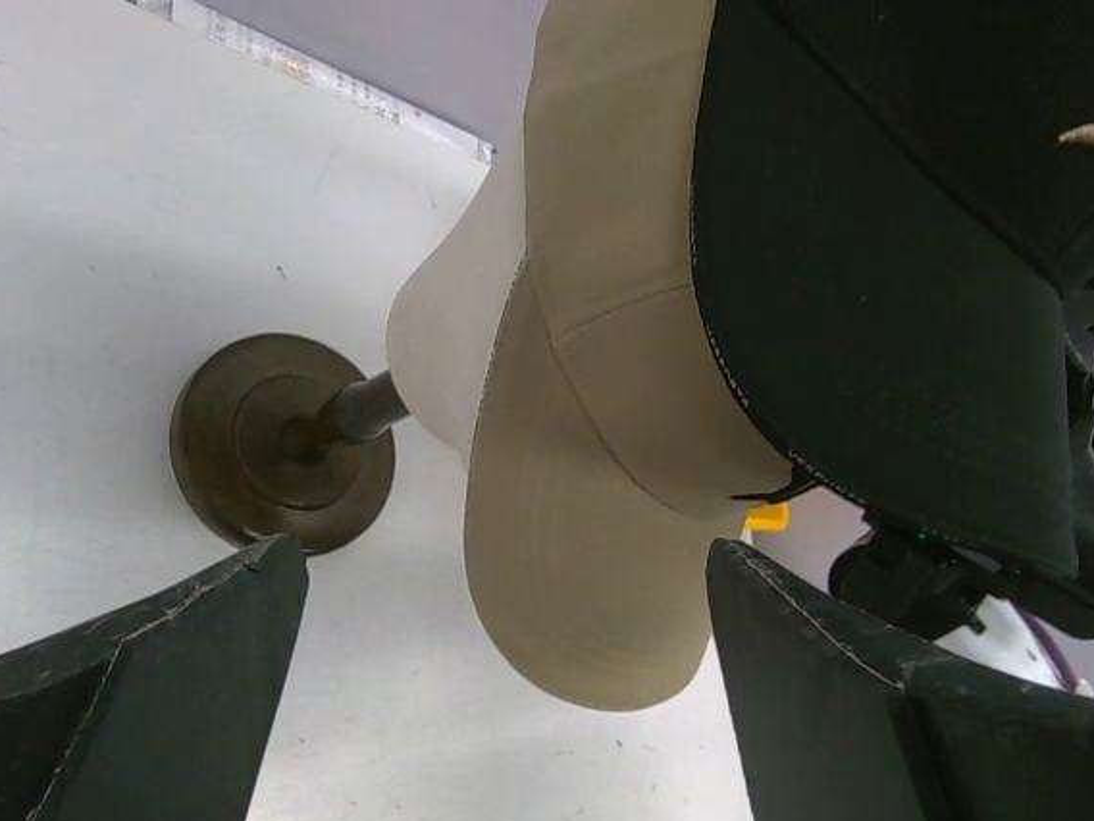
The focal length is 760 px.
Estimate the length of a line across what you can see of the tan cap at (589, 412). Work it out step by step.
Actual size ≈ 21.1 cm
Edge pixels: (533, 74), (638, 707)
Apparent size = √((638 − 533)² + (707 − 74)²) = 642 px
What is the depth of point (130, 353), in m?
0.464
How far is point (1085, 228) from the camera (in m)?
0.178
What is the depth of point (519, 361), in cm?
22.5
